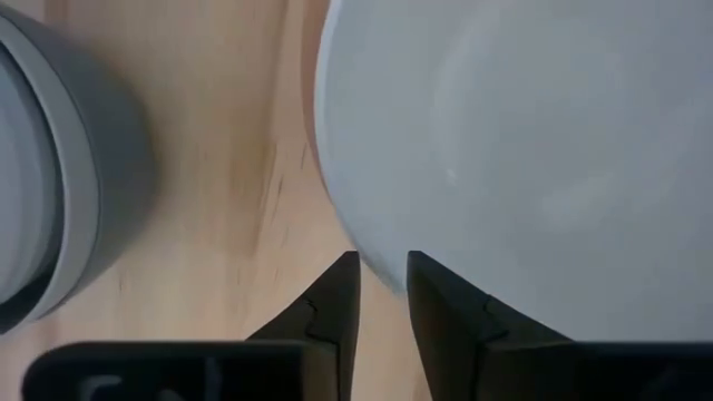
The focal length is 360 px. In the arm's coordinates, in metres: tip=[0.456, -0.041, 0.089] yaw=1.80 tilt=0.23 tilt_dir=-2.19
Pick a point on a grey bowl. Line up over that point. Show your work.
Grey bowl: pixel (67, 167)
Spot straight below the gripper: (399, 205)
Gap right in the image ≈ -0.129 m
Gap up in the image ≈ 0.025 m
Image right, in the arm's axes = (cos(yaw), sin(yaw)) = (cos(1.80), sin(1.80)) = (-0.227, 0.974)
Image up, in the arm's axes = (-sin(yaw), cos(yaw)) = (-0.974, -0.227)
Move = gap right × image right + gap up × image up = -0.129 × (-0.227, 0.974) + 0.025 × (-0.974, -0.227) = (0.005, -0.131) m
Target = tip + move = (0.456, -0.041) + (0.005, -0.131) = (0.461, -0.172) m
Distance to move = √(0.005² + (-0.131)²) = 0.131 m
Lined up before moving (within 0.02 m)? 0.131 ≥ 0.02, so no
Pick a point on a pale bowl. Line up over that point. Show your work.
Pale bowl: pixel (535, 145)
Spot straight below the gripper: (399, 205)
Gap right in the image ≈ 0.067 m
Gap up in the image ≈ 0.034 m
Image right, in the arm's axes = (cos(yaw), sin(yaw)) = (cos(1.80), sin(1.80)) = (-0.227, 0.974)
Image up, in the arm's axes = (-sin(yaw), cos(yaw)) = (-0.974, -0.227)
Move = gap right × image right + gap up × image up = 0.067 × (-0.227, 0.974) + 0.034 × (-0.974, -0.227) = (-0.048, 0.058) m
Target = tip + move = (0.456, -0.041) + (-0.048, 0.058) = (0.408, 0.017) m
Distance to move = √((-0.048)² + 0.058²) = 0.075 m
Lined up before moving (within 0.02 m)? 0.075 ≥ 0.02, so no
